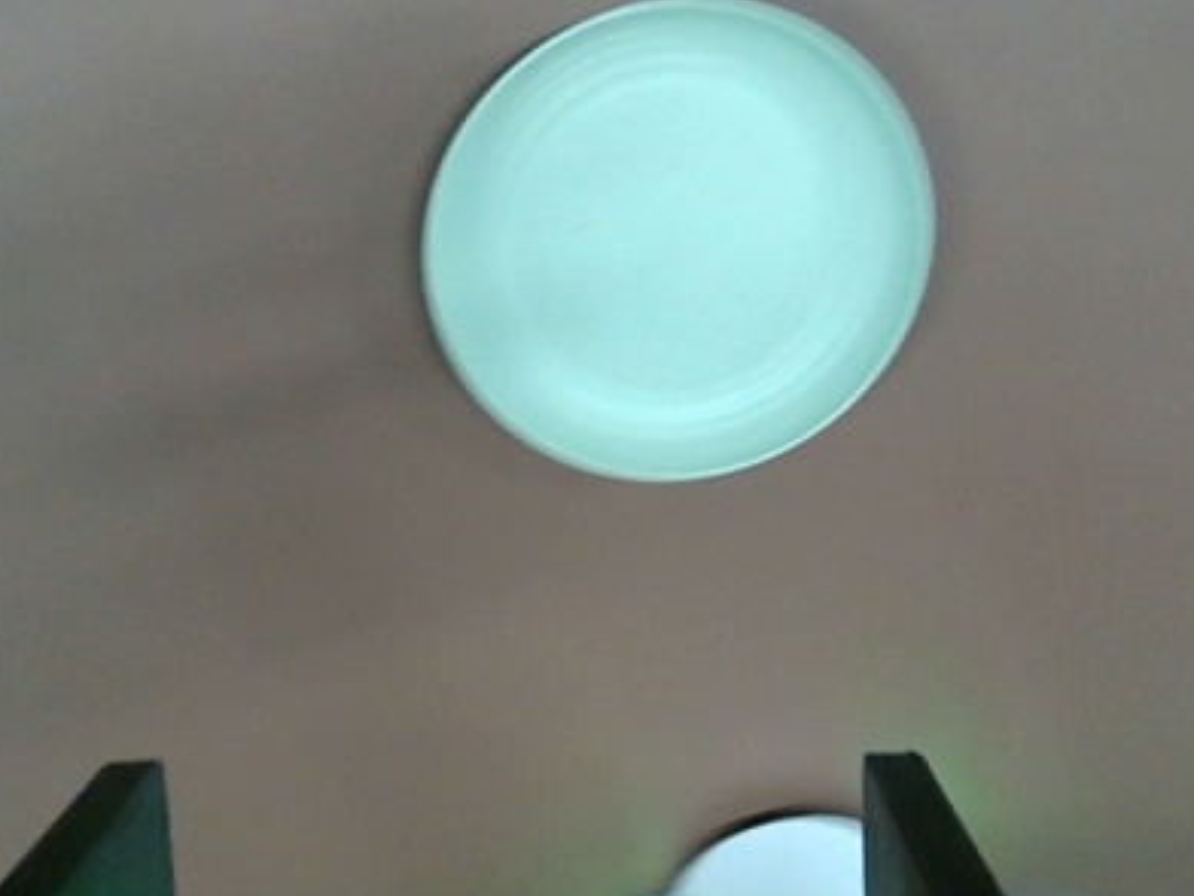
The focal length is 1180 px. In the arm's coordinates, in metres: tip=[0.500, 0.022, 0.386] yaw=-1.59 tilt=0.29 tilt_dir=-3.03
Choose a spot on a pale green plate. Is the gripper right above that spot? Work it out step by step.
Pale green plate: at (680, 217)
Spot straight below the gripper: (525, 136)
Gap right in the image: about 0.070 m
Gap up in the image: about -0.040 m
Image right, in the arm's axes = (cos(yaw), sin(yaw)) = (cos(-1.59), sin(-1.59)) = (-0.019, -1.000)
Image up, in the arm's axes = (-sin(yaw), cos(yaw)) = (1.000, -0.019)
Move = gap right * image right + gap up * image up = 0.070 * (-0.019, -1.000) + (-0.040) * (1.000, -0.019) = (-0.041, -0.069) m
New position = tip + move = (0.500, 0.022) + (-0.041, -0.069) = (0.459, -0.047) m
Distance to move = sqrt((-0.041)^2 + (-0.069)^2) = 0.080 m
Lined up (within 0.02 m)? 0.080 >= 0.02, so no
